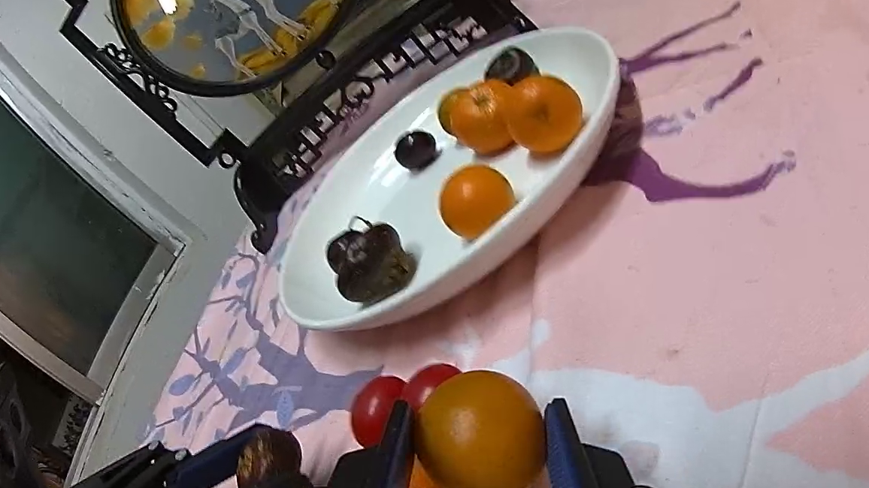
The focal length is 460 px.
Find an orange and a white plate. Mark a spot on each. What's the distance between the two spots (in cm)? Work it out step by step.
Orange: pixel (479, 431), depth ≈ 11.0 cm
White plate: pixel (366, 184), depth ≈ 35.8 cm
Difference across the image ≈ 15.5 cm
Depth difference = 35.8 - 11.0 = 24.8 cm
Distance = √(difference across the image² + depth difference²) = √(15.5² + 24.8²) = 29.2 cm
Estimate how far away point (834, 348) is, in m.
0.106
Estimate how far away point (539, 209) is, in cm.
17.9
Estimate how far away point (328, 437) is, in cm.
22.3
